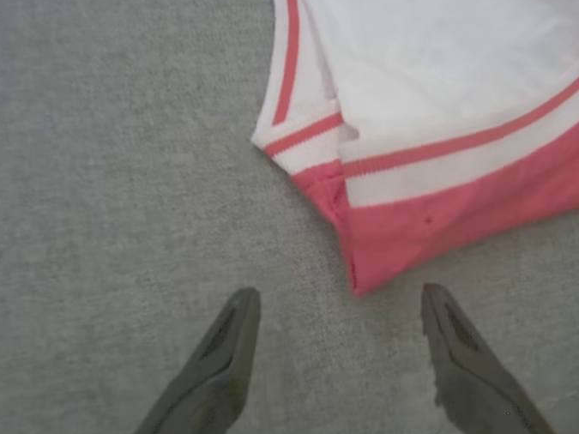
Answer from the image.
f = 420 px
What distance is the spot at pixel (67,53) from the camera at? (Unit: inches)
About 5.1 in.
Depth reading at the spot at pixel (96,105)? (Unit: inches)
About 4.9 in.
Check whether the spot at pixel (406,292) lies at a greater depth than the spot at pixel (224,6). True or false?
False.
Compute the depth of the spot at pixel (544,107) in camera coordinates. (Unit: inches)
About 5.2 in.
How far does the spot at pixel (317,129) lie from the point of view of this shot? (Unit: inches)
About 5.0 in.
